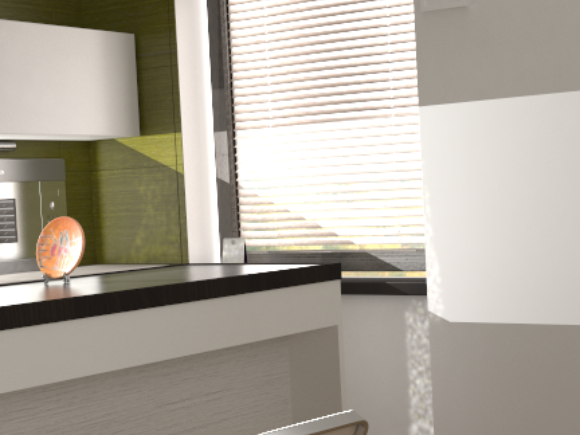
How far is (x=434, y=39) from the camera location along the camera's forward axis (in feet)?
13.5

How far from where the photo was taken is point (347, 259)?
4730mm

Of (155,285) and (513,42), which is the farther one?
(513,42)

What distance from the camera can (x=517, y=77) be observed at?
3912 mm

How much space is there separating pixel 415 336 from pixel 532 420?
0.60m

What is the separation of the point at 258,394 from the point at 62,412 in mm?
767

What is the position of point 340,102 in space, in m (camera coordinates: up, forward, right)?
(0.46, 4.75, 0.20)

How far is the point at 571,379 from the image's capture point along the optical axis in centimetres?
384

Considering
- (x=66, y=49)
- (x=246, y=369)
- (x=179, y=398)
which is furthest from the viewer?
(x=66, y=49)

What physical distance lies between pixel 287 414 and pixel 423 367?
680 mm

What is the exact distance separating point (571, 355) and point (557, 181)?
57 cm

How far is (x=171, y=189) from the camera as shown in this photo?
5.10m

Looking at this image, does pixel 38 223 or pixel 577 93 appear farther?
pixel 38 223

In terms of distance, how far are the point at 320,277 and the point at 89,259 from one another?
6.39 feet

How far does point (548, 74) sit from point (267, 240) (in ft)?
5.35

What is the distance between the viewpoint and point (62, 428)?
318 cm

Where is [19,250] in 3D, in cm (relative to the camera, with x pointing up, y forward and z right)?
(-14, 508, -110)

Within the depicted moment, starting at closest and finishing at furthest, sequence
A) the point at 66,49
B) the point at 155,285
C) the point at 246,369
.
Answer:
the point at 155,285
the point at 246,369
the point at 66,49

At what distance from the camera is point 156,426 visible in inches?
135

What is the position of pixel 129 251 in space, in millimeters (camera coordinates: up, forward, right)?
(-149, 5274, -685)

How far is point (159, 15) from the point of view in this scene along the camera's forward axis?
509cm

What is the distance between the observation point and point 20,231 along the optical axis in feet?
16.7
